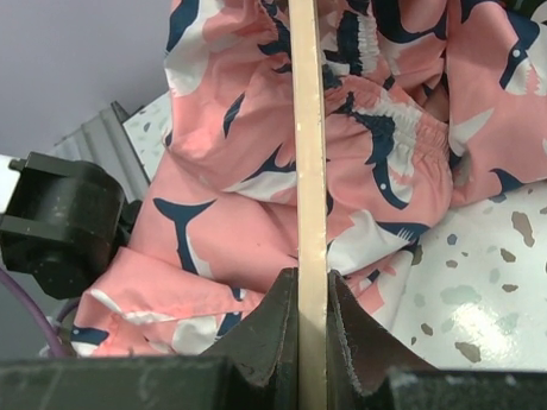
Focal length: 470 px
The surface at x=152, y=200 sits 14.0 inches from the camera.
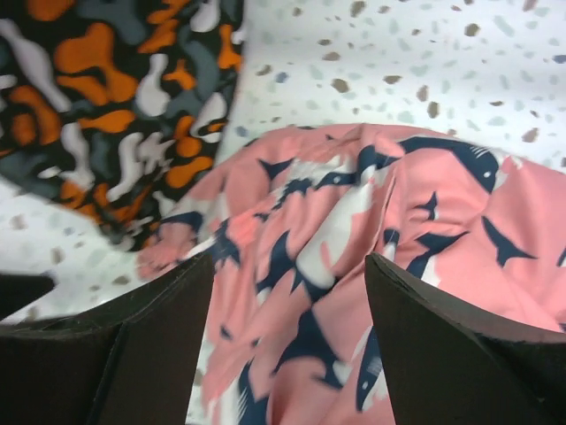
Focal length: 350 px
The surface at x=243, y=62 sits 16.5 inches from the camera.
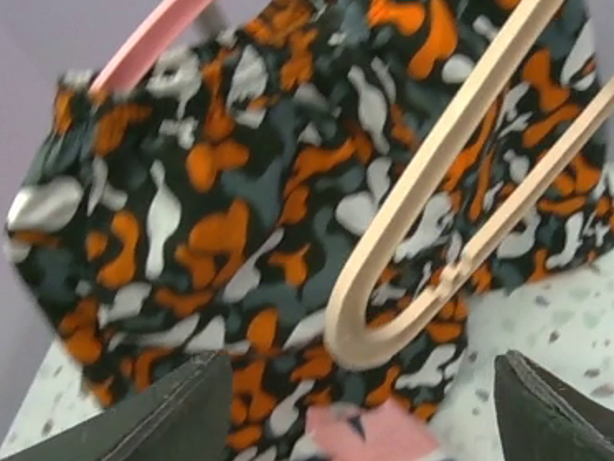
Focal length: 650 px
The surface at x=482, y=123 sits 17.4 inches from the camera.
